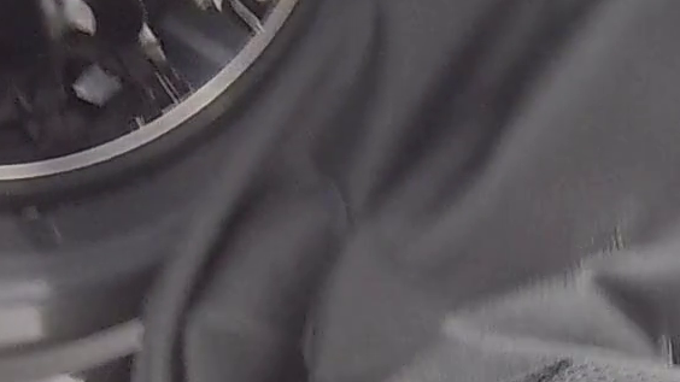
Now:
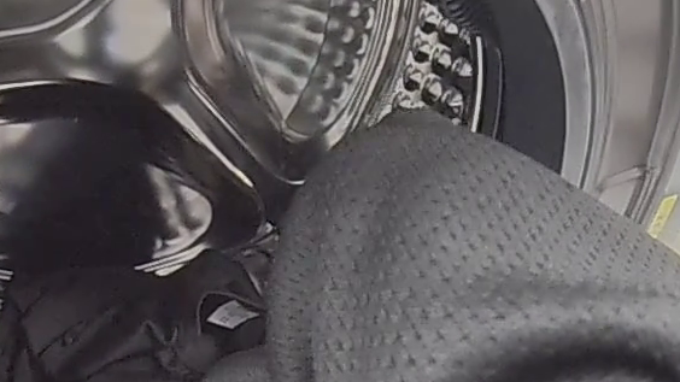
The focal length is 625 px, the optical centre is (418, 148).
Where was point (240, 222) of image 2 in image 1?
[122, 29]
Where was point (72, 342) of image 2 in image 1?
out of view
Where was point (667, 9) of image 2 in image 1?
out of view
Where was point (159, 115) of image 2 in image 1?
out of view
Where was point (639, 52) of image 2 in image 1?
out of view
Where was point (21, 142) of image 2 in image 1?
out of view
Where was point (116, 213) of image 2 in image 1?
out of view
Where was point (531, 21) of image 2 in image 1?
out of view
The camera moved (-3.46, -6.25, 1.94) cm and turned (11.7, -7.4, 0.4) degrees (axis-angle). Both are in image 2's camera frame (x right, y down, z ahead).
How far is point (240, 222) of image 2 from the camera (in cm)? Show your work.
Same point in image 1: (122, 29)
Lens distortion: too large to triangulate
Depth ≈ 57.1 cm
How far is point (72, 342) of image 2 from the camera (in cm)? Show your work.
Same point in image 1: out of view, so can't triangulate
Depth ≈ 36.9 cm
